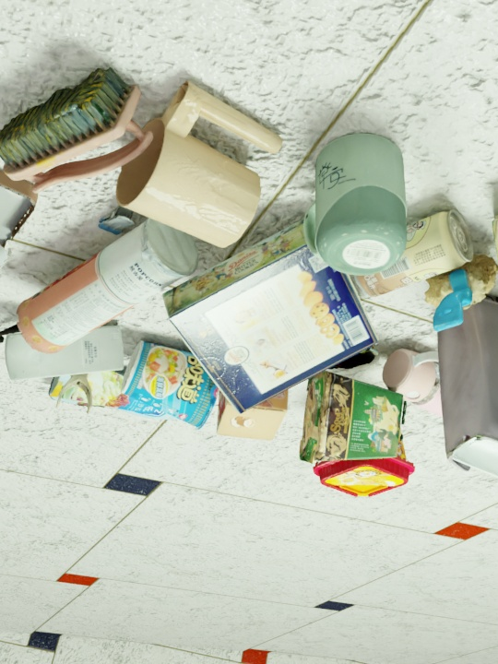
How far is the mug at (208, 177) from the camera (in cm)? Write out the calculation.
Edge pixels: (231, 106), (166, 224)
Physical size ≈ 12.0 cm
Size in the image = √((231 − 166)² + (224 − 106)²) = 135 px
Focal length ≈ 850 px
Distance from the camera = focal length × physical size ÷ size in the image = 850 × 12.0 ÷ 135 = 75.6 cm
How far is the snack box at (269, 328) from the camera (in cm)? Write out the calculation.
Edge pixels: (195, 357), (348, 278)
Physical size ≈ 18.4 cm
Size in the image = √((348 − 195)² + (357 − 278)²) = 172 px
Distance from the camera = focal length × physical size ÷ size in the image = 850 × 18.4 ÷ 172 = 90.9 cm
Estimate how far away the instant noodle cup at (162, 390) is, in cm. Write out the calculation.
Edge pixels: (124, 375), (216, 398)
Physical size ≈ 12.0 cm
Size in the image = √((216 − 124)² + (398 − 375)²) = 95 px
Distance from the camera = focal length × physical size ÷ size in the image = 850 × 12.0 ÷ 95 = 107.4 cm
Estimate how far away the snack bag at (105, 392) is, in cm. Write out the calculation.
Edge pixels: (50, 388), (165, 400)
Physical size ≈ 15.8 cm
Size in the image = √((165 − 50)² + (400 − 388)²) = 116 px
Distance from the camera = focal length × physical size ÷ size in the image = 850 × 15.8 ÷ 116 = 115.8 cm
